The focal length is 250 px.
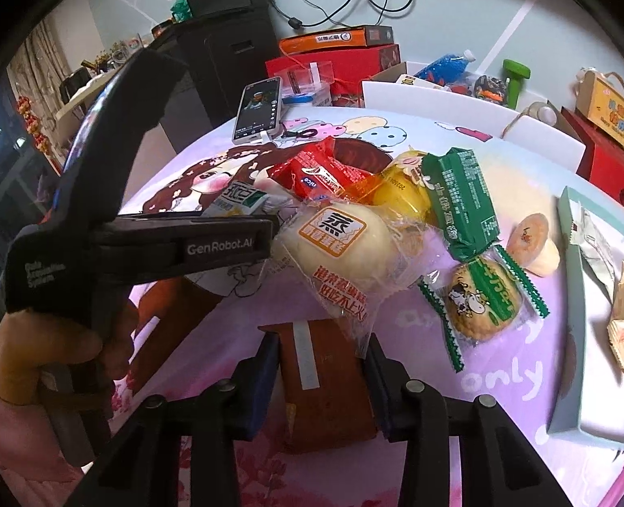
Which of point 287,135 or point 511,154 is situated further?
point 287,135

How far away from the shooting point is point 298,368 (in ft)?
0.345

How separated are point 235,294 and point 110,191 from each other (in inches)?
4.95

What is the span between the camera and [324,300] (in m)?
0.112

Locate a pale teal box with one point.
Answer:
[573, 311]

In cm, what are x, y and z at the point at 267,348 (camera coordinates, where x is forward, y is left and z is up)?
(9.9, 1.9, -4.0)

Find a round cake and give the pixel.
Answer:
(532,242)

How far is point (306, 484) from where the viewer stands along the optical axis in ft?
0.295

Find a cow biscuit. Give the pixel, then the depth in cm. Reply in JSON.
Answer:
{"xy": [483, 303], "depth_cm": 11.7}

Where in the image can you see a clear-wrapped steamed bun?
[341, 246]

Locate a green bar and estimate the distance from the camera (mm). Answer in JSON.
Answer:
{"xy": [463, 206], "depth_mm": 141}

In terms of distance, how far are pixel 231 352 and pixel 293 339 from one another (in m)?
0.062

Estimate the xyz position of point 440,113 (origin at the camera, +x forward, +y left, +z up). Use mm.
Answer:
(322, -204, 233)

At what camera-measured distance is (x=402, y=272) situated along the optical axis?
119mm

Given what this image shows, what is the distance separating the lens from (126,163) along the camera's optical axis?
0.069 metres

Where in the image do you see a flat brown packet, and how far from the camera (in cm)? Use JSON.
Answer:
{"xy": [324, 385], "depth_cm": 9.9}

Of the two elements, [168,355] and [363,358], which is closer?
[363,358]

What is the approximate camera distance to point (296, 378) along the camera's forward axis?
0.336 ft

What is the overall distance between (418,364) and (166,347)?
179 mm

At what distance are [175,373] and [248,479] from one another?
91 mm

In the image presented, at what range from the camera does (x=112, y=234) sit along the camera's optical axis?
0.062 m

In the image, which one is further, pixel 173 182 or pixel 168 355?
pixel 173 182

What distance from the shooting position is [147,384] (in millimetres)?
142
